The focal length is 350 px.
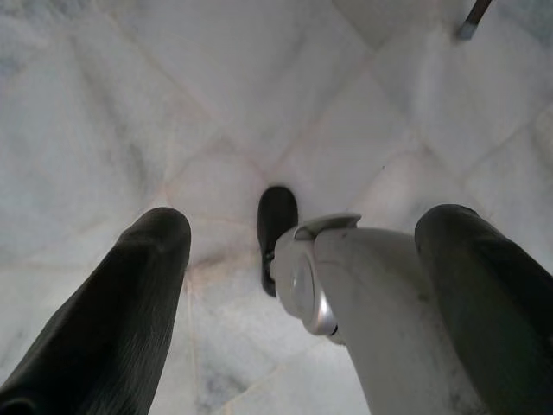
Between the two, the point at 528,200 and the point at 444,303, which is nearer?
the point at 444,303

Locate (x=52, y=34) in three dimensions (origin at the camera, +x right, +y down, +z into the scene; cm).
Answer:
(-36.9, -28.0, 56.6)

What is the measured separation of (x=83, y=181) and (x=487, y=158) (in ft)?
2.321

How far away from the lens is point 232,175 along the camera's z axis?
59.8cm

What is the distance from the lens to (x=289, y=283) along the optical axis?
293 mm

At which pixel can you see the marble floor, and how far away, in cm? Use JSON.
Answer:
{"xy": [130, 111], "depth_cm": 58.1}

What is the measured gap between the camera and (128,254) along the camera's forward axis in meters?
0.073

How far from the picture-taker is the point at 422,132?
2.012ft

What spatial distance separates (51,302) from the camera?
604 mm

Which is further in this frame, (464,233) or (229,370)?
(229,370)

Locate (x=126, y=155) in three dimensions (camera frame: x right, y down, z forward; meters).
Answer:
(-0.256, -0.085, 0.586)

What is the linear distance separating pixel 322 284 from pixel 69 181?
536 mm

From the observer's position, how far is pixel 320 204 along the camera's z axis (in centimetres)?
61.1

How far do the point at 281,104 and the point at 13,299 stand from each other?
57.2cm

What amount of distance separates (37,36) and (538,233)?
0.934m

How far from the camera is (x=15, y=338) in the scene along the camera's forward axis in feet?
1.993

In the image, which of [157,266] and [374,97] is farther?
[374,97]

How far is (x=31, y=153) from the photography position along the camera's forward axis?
0.580 m
